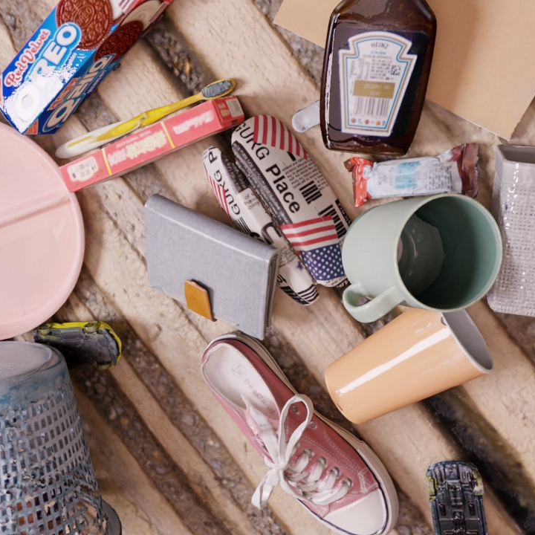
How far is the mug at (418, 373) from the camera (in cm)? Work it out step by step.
Edge pixels: (327, 390), (479, 330)
True size: about 13.8 cm
Apparent size = sqrt((479 - 327)^2 + (390 - 330)^2) = 163 px
Focal length: about 680 px
Distance = focal length * true size / apparent size = 680 * 13.8 / 163 = 57.6 cm
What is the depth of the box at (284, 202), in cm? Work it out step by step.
Edge pixels: (232, 130), (344, 285)
True size: about 16.5 cm
Apparent size = sqrt((344 - 232)^2 + (285 - 130)^2) = 191 px
Distance = focal length * true size / apparent size = 680 * 16.5 / 191 = 58.7 cm
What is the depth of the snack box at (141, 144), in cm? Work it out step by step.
Edge pixels: (63, 181), (240, 104)
True size: about 16.7 cm
Apparent size = sqrt((240 - 63)^2 + (181 - 104)^2) = 193 px
Distance = focal length * true size / apparent size = 680 * 16.7 / 193 = 58.8 cm
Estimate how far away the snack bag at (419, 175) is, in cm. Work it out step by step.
Edge pixels: (353, 184), (476, 169)
True size: about 10.1 cm
Apparent size = sqrt((476 - 353)^2 + (184 - 169)^2) = 124 px
Distance = focal length * true size / apparent size = 680 * 10.1 / 124 = 55.4 cm
